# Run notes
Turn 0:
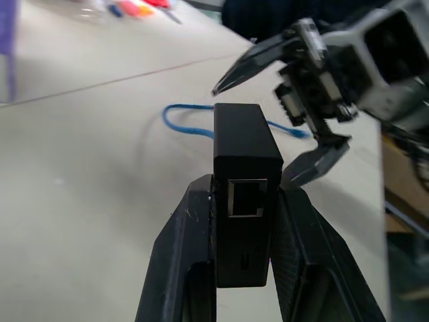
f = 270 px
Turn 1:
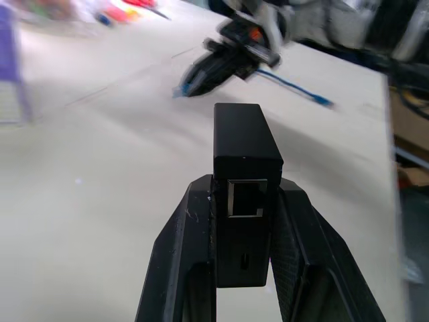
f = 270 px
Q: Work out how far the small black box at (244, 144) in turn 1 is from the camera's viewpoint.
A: 0.082 m
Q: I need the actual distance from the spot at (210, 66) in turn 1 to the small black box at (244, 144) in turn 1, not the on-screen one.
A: 0.216 m
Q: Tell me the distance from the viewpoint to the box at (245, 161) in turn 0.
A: 0.076 m
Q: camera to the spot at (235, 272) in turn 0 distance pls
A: 0.089 m
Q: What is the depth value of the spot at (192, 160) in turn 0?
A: 0.258 m
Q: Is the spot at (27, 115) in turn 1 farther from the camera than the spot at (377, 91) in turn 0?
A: yes
